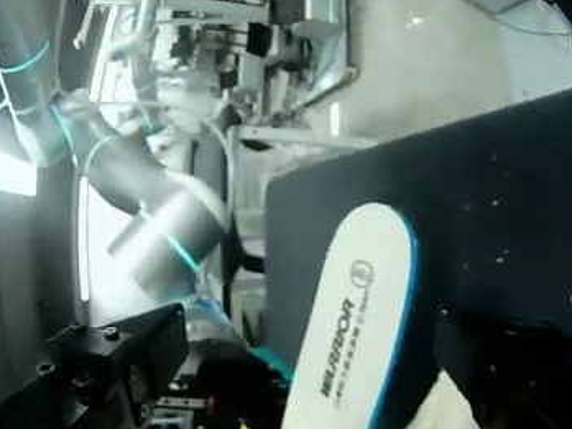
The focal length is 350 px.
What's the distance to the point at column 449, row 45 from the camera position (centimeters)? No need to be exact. 110
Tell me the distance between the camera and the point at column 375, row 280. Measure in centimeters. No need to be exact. 14
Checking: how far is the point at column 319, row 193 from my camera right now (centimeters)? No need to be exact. 50
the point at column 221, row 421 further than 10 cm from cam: yes
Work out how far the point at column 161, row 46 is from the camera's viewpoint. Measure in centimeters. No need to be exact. 325
